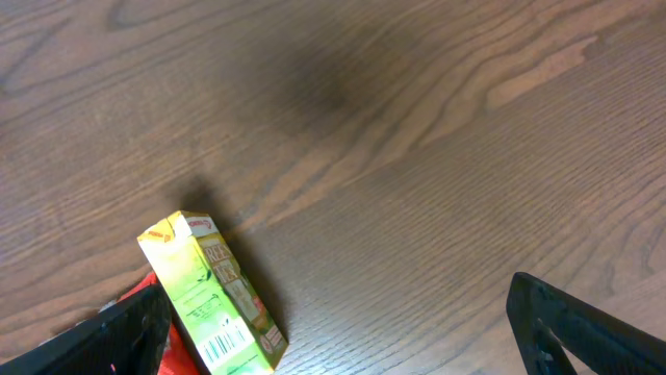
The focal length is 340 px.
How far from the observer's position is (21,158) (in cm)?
32.0

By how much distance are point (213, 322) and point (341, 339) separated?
4.17 inches

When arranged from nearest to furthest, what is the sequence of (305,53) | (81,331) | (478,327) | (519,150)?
(81,331), (478,327), (519,150), (305,53)

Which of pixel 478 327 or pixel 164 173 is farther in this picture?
pixel 164 173

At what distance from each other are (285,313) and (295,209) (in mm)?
87

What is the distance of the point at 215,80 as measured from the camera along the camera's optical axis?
32.1 cm

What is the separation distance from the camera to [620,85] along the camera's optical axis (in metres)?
0.296

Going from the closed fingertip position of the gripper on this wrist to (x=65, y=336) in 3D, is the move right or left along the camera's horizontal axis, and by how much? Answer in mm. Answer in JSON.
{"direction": "left", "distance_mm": 52}

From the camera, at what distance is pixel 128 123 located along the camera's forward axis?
12.57 inches

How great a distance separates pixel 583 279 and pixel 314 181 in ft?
0.774

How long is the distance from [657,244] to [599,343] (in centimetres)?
30.2

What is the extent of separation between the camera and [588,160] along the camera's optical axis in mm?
288

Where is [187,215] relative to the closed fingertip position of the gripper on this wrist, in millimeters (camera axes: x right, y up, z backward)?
(-107, 13, -159)

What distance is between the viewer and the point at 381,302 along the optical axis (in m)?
0.280

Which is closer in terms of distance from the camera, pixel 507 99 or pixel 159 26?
pixel 507 99

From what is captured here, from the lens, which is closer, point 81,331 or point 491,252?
point 81,331

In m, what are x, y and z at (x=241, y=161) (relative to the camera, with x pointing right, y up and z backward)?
(-0.080, 0.022, -0.306)

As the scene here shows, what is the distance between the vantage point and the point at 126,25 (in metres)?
0.337

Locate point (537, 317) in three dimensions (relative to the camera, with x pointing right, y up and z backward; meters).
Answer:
(0.051, -0.032, -0.082)

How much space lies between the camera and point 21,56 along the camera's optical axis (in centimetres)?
33.9

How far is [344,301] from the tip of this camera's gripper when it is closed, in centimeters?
19.7

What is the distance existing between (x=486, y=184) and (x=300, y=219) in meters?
0.163

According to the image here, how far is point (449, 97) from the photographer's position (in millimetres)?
304

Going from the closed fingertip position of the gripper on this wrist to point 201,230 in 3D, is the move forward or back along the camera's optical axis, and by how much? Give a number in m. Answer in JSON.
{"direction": "forward", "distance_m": 0.164}

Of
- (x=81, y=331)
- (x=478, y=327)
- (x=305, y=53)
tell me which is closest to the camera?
(x=81, y=331)

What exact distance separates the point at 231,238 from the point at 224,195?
3.9cm

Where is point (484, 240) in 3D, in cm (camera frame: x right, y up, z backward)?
(13.0, -4.5, -28.3)
